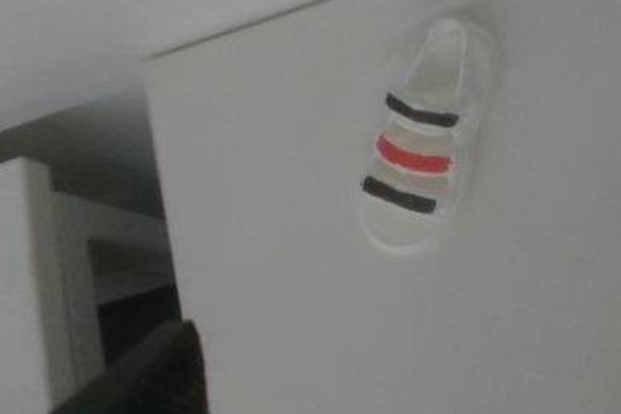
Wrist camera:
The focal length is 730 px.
remaining stroke from fingertips to the shoe at (419, 155) (cm): 24
